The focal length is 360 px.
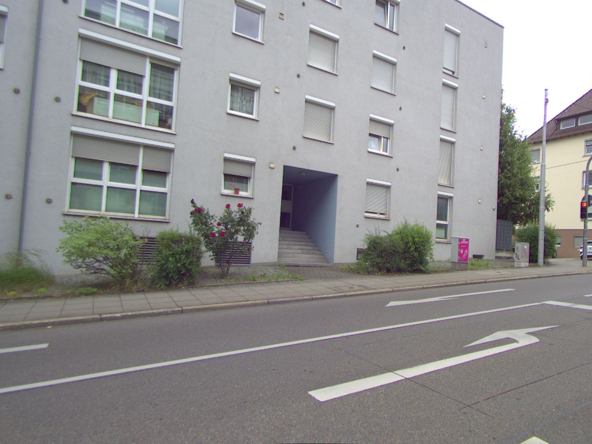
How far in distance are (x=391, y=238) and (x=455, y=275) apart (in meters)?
2.43

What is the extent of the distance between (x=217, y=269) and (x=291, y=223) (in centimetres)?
773

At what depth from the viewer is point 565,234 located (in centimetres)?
3359

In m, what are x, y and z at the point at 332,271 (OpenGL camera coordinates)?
(1.27, -1.65, -12.68)

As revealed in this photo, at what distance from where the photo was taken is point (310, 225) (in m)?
16.5

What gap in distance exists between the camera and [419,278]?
448 inches

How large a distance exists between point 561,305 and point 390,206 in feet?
30.7

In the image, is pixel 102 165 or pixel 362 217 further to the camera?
pixel 362 217

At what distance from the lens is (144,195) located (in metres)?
11.8

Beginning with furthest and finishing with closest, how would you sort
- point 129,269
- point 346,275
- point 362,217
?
point 362,217
point 346,275
point 129,269

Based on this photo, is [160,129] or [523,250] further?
[523,250]

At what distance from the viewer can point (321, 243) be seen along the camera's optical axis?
15576 mm

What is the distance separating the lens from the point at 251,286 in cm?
944

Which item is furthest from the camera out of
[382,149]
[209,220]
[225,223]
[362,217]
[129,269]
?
[382,149]

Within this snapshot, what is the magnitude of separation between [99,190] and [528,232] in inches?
746

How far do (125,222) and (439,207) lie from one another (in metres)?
14.3

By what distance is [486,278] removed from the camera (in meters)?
12.1

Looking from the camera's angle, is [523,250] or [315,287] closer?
[315,287]

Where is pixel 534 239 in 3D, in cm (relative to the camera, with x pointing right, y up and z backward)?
(1202, -85, -1768)

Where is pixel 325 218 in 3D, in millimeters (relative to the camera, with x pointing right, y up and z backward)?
(1255, 164, -15457)

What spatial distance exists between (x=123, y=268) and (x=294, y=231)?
8.61 m

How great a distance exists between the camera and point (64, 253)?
28.7 feet

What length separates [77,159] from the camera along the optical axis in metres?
11.0
